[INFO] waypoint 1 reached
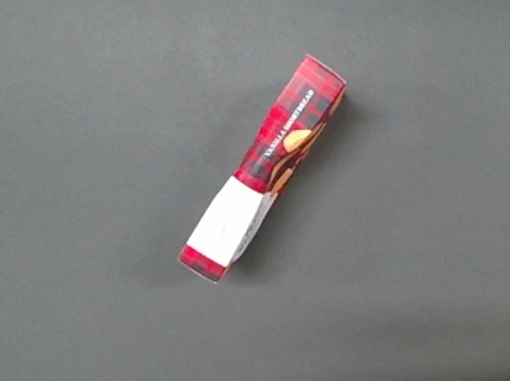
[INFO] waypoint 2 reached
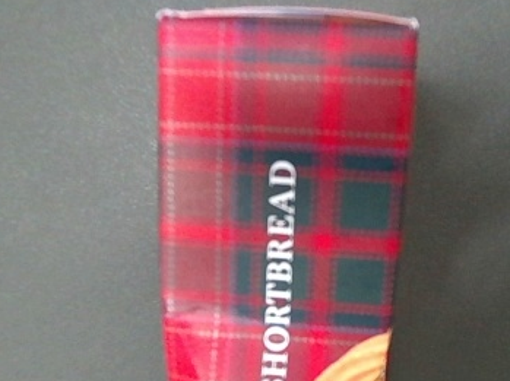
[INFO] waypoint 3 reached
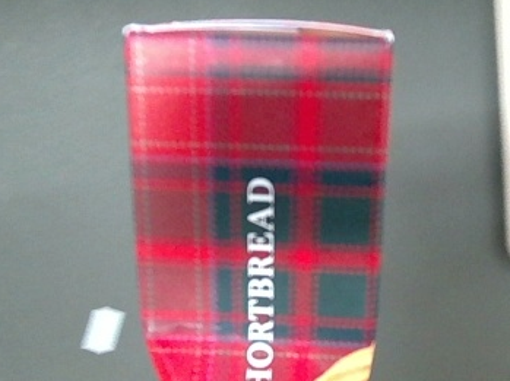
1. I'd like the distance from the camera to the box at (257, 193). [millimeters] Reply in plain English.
I'd say 88 mm.
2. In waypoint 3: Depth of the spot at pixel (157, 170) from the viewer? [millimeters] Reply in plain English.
Its depth is about 89 mm.
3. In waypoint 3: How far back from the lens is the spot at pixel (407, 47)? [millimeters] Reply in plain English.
About 425 mm.
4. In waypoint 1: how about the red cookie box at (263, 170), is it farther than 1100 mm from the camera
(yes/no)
no
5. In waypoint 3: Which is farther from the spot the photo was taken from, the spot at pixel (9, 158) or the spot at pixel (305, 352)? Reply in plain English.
It would be the spot at pixel (9, 158).
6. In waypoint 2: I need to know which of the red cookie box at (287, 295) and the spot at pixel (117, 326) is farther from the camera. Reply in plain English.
That's the spot at pixel (117, 326).
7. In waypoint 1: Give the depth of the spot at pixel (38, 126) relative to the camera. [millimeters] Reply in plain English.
Looks like 622 mm.
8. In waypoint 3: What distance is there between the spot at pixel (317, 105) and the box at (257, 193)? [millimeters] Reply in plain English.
~16 mm
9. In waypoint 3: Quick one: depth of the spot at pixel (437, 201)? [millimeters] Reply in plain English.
Somewhere near 443 mm.
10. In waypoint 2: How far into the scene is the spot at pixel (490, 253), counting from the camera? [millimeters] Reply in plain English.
Estimated at 180 mm.
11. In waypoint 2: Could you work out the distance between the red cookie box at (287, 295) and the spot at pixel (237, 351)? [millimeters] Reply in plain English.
Just about 12 mm.
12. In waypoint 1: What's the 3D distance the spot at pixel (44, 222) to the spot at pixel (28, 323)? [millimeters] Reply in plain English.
Looks like 114 mm.
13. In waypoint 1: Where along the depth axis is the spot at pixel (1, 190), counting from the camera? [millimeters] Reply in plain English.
It's about 631 mm away.
